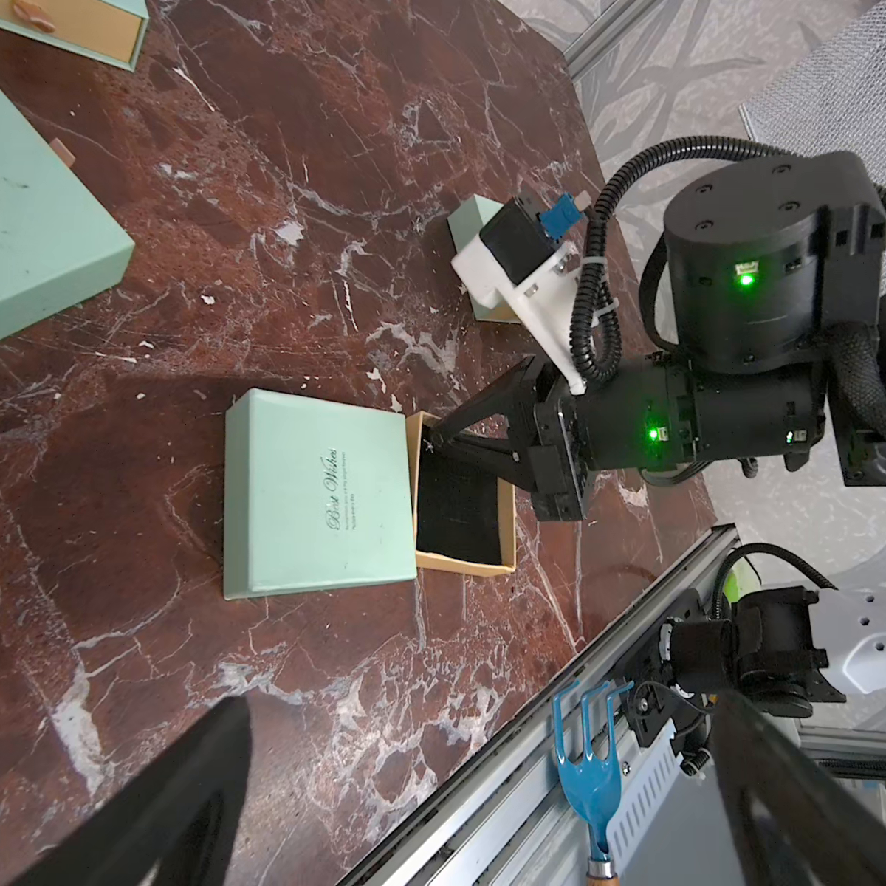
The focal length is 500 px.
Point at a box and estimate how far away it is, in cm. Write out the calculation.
Pixel: (317, 514)
Opposite edges: (308, 398), (320, 589)
Span in pixels = sqrt((320 - 308)^2 + (589 - 398)^2) = 191 px
Physical span: about 9.1 cm
Depth = focal length * physical span / span in pixels = 500 * 9.1 / 191 = 23.8 cm
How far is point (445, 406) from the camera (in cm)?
38.3
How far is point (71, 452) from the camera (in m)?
0.213
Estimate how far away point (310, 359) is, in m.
0.308
